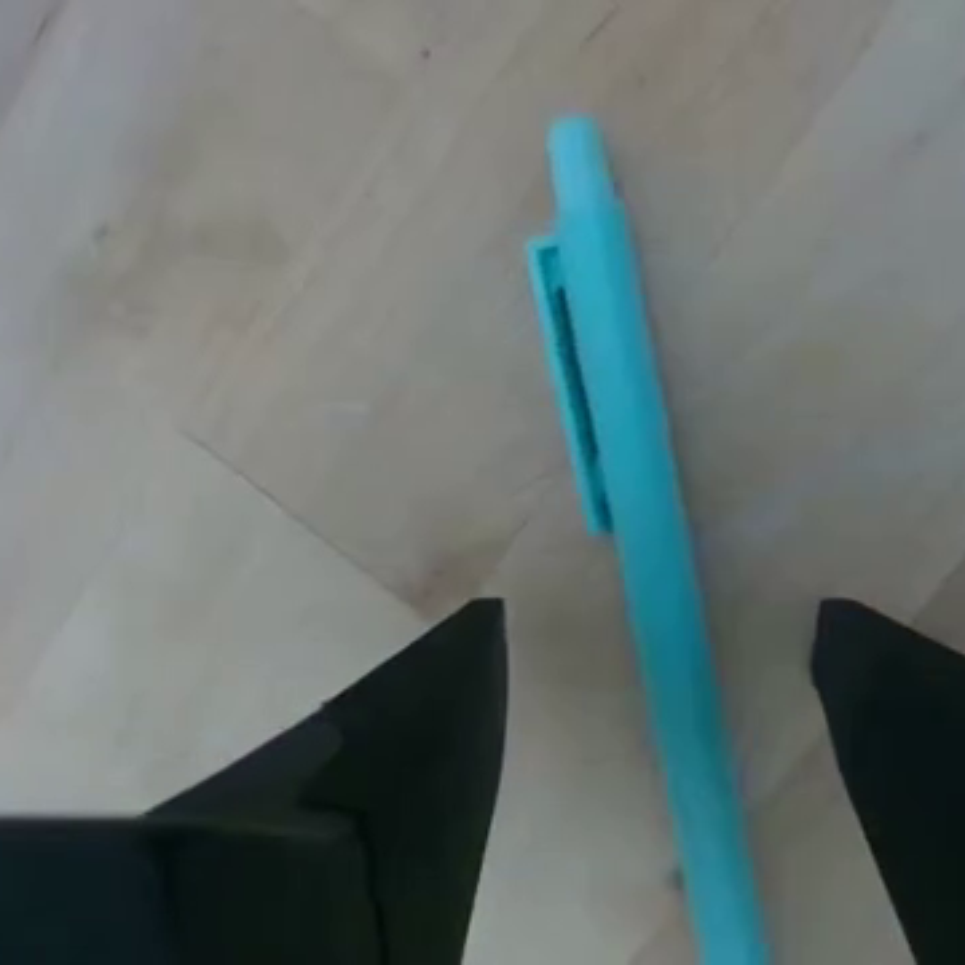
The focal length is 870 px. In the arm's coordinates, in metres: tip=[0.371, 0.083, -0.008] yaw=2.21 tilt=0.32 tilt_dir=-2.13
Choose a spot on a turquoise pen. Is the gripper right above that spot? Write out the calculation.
Turquoise pen: at (631, 510)
Going straight down, the gripper lands at: (668, 642)
Gap right in the image ≈ -0.004 m
Gap up in the image ≈ 0.018 m
Image right, in the arm's axes = (cos(yaw), sin(yaw)) = (cos(2.21), sin(2.21)) = (-0.597, 0.803)
Image up, in the arm's axes = (-sin(yaw), cos(yaw)) = (-0.803, -0.597)
Move = gap right · image right + gap up · image up = -0.004 · (-0.597, 0.803) + 0.018 · (-0.803, -0.597) = (-0.012, -0.014) m
Target = tip + move = (0.371, 0.083) + (-0.012, -0.014) = (0.359, 0.069) m
Length of the move = √((-0.012)² + (-0.014)²) = 0.018 m
Lined up (within 0.02 m)? 0.018 < 0.02, so yes
